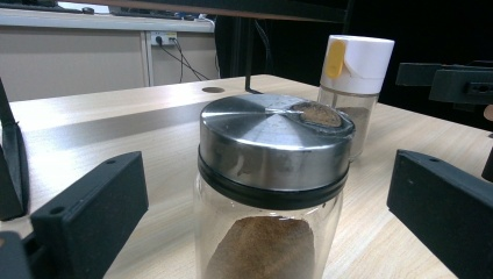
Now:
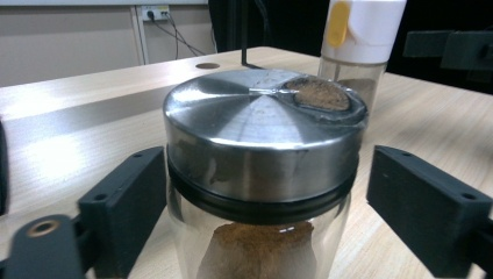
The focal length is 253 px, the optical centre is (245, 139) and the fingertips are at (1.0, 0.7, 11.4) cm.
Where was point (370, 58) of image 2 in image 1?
[364, 89]
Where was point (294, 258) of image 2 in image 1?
[298, 242]
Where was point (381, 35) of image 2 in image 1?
[374, 70]
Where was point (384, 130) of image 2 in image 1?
[377, 156]
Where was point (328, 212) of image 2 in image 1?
[325, 201]
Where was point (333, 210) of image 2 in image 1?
[329, 200]
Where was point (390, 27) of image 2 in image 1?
[381, 64]
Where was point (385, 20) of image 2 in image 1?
[376, 58]
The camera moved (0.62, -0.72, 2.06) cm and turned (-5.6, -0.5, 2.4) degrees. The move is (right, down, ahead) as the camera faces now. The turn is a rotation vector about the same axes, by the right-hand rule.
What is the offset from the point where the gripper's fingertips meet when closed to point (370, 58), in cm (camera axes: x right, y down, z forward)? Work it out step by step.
Match in image 1: (364, 89)
Lens distortion: small
Corrected for the turn = (364, 89) rotated by (5.6, 0.5, -2.4) degrees = (367, 57)
Shift in x = 367 − 370 = -3 px, too small to triangulate
Depth by eye ≈ 23.6 cm
Right of the camera = (x − centre x) × depth / focal length = (370 − 245) × 23.6 / 253 = 11.7 cm
Down from the camera = (y − centre y) × depth / focal length = (58 − 139) × 23.6 / 253 = -7.6 cm
Offset = (right, down, depth) − fingertips = (11.7, -7.6, 23.6) − (1.0, 0.7, 11.4) = (10.7, -8.3, 12.2) cm
Between the fingers? no
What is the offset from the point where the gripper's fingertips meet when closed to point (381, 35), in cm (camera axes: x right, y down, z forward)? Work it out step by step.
Match in image 1: (374, 70)
Lens distortion: small
Corrected for the turn = (374, 70) rotated by (5.6, 0.5, -2.4) degrees = (378, 37)
Shift in x = 378 − 381 = -3 px, too small to triangulate
Depth by eye ≈ 23.3 cm
Right of the camera = (x − centre x) × depth / focal length = (381 − 245) × 23.3 / 253 = 12.5 cm
Down from the camera = (y − centre y) × depth / focal length = (35 − 139) × 23.3 / 253 = -9.6 cm
Offset = (right, down, depth) − fingertips = (12.5, -9.6, 23.3) − (1.0, 0.7, 11.4) = (11.5, -10.3, 11.9) cm
Between the fingers? no
